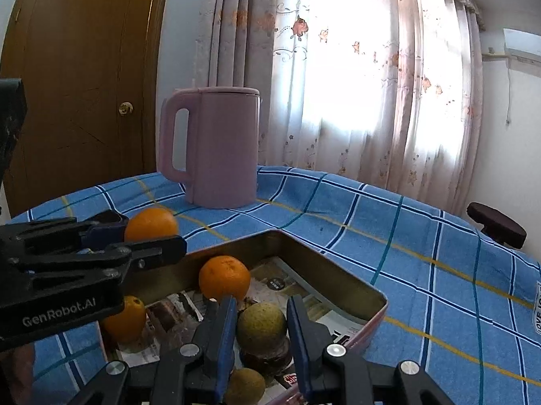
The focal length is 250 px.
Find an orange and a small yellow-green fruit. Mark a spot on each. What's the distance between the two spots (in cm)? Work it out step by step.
Orange: pixel (224, 275), depth ≈ 21.0 cm
Small yellow-green fruit: pixel (246, 385), depth ≈ 13.1 cm
Offset across the image ≈ 6.2 cm
Depth offset = 21.0 - 13.1 = 7.9 cm
Total distance = √(offset across the image² + depth offset²) = √(6.2² + 7.9²) = 10.0 cm
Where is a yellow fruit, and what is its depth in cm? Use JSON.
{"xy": [125, 326], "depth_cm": 15.5}
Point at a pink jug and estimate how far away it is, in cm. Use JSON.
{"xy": [219, 175], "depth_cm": 41.2}
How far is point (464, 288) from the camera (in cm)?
25.1
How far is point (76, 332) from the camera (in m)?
0.165
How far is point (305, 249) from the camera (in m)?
0.245
